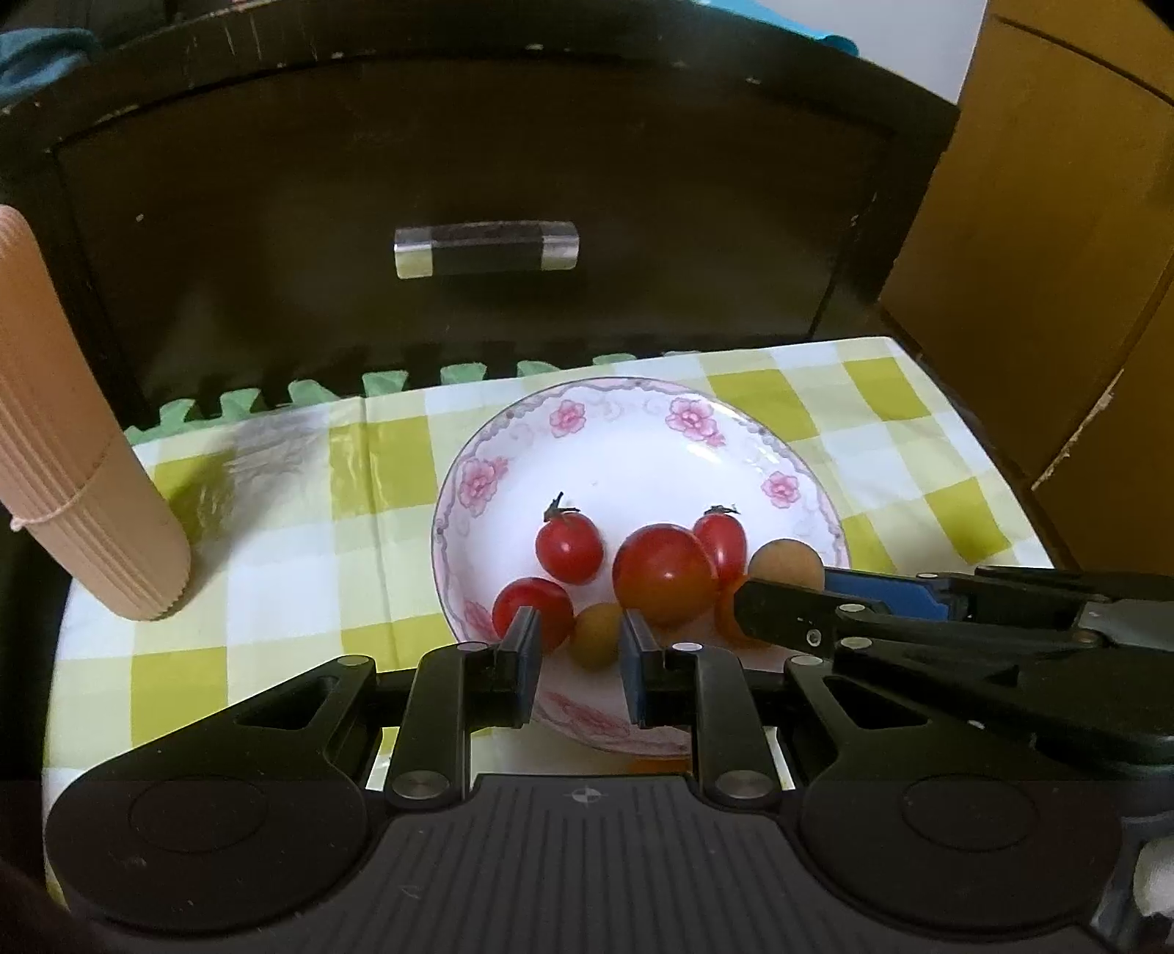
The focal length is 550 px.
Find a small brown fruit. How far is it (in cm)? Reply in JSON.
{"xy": [596, 643], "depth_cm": 20.0}
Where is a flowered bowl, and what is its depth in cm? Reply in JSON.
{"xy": [622, 454], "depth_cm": 27.4}
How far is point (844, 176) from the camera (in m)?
0.251
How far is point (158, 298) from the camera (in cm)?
21.1
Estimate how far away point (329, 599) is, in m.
0.218
